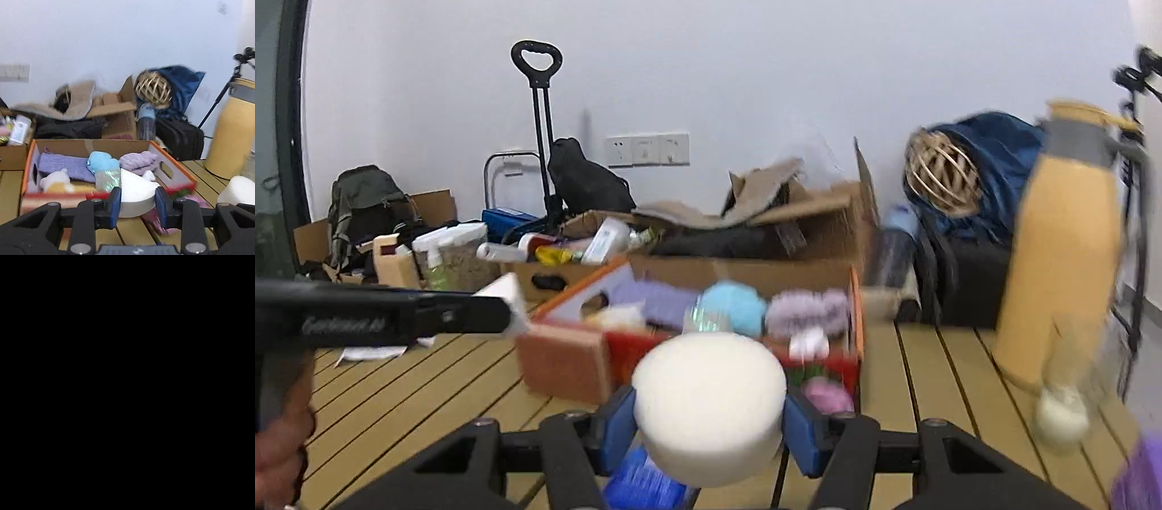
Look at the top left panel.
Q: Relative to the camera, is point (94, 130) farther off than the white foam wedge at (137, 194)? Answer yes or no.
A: yes
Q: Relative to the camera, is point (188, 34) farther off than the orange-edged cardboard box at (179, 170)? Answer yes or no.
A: yes
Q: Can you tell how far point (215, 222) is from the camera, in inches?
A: 3.4 in
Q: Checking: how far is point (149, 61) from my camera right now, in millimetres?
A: 1075 mm
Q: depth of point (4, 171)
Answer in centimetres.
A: 40.2 cm
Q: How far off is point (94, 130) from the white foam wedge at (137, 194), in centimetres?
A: 42.3 cm
